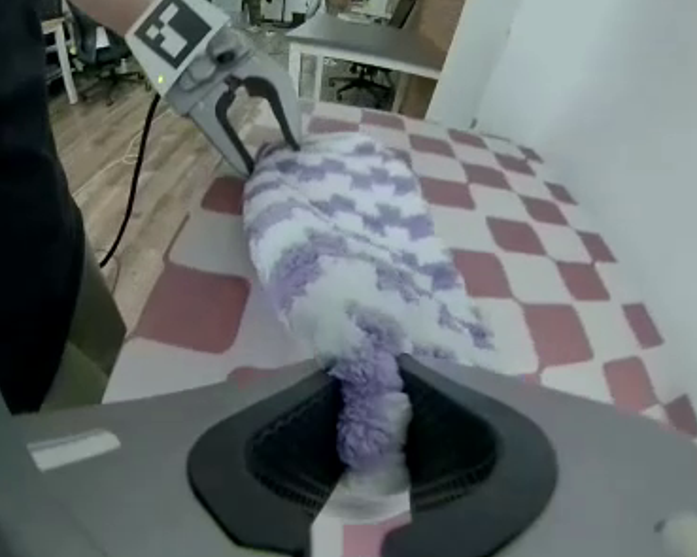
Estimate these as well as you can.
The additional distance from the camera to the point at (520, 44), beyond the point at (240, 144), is 14.4cm.
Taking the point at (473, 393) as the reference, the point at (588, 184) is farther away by 36.1cm.
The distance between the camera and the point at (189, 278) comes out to 24.2cm.
